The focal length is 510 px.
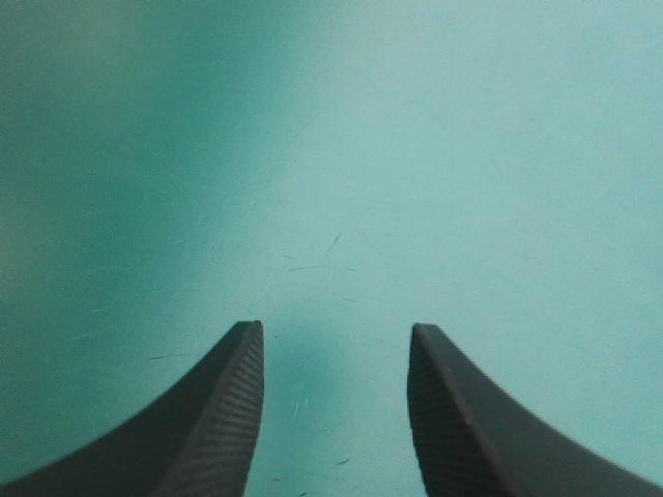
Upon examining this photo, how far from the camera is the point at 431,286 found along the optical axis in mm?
369

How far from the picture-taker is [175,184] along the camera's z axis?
14.65 inches

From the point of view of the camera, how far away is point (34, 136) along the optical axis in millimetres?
372

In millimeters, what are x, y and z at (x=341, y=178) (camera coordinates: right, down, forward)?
(8, -34, 383)

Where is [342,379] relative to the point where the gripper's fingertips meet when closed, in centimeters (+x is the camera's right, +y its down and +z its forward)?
(0.7, 7.4, 22.9)

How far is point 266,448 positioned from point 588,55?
389 millimetres

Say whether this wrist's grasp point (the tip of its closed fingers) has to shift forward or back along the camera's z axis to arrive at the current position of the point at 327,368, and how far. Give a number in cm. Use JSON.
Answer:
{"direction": "forward", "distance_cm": 22.9}

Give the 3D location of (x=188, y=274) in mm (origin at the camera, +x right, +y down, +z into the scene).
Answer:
(-100, 35, 359)

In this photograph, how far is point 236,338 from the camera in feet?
0.35

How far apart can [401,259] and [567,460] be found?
30.5cm

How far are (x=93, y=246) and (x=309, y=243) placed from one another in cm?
14.9

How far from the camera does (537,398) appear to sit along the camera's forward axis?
0.36 m

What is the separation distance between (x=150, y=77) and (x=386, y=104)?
0.593 ft

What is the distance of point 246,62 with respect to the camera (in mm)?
398

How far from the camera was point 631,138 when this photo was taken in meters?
0.41

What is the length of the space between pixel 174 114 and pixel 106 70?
0.06 meters

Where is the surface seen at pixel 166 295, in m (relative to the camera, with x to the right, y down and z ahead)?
(-0.113, 0.049, 0.354)

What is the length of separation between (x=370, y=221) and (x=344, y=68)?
0.407 feet

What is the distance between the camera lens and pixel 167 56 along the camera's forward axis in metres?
0.39

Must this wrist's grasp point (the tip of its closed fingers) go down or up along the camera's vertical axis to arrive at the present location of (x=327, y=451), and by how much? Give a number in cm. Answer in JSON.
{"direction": "down", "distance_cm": 11.8}

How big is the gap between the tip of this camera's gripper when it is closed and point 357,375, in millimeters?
241

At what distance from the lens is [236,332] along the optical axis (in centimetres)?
11.1
